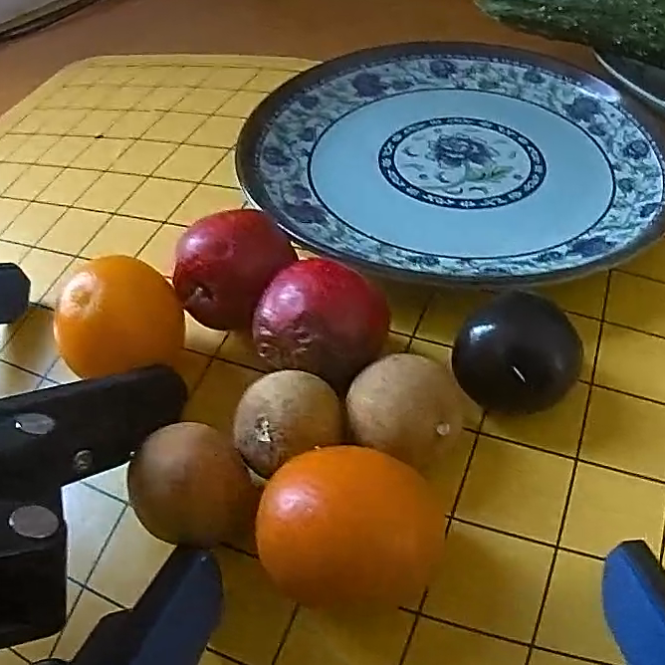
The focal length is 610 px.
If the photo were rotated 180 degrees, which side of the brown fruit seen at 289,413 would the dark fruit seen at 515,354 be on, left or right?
left
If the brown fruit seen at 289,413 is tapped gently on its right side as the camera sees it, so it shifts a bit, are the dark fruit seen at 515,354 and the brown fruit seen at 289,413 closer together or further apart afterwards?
further apart
